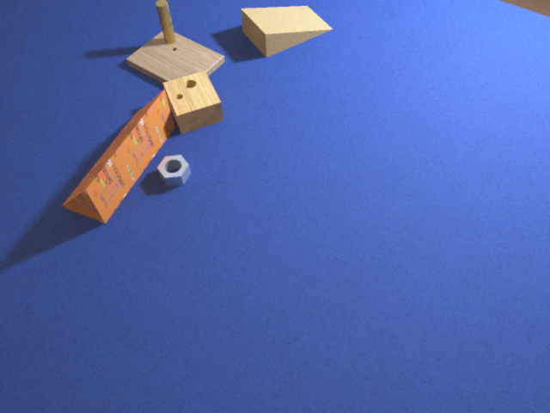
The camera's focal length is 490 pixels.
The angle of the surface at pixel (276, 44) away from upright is 0°.
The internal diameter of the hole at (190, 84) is 15 mm.
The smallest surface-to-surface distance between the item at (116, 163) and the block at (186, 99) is 4 mm.
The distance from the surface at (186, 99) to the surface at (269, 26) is 175 mm.
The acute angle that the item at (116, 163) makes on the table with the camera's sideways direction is 67°.
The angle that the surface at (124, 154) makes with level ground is 90°.
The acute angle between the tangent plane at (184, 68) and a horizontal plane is 0°.
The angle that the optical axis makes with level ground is 56°.
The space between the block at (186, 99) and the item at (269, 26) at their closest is 101 mm.
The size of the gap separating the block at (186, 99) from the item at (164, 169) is 49 mm.
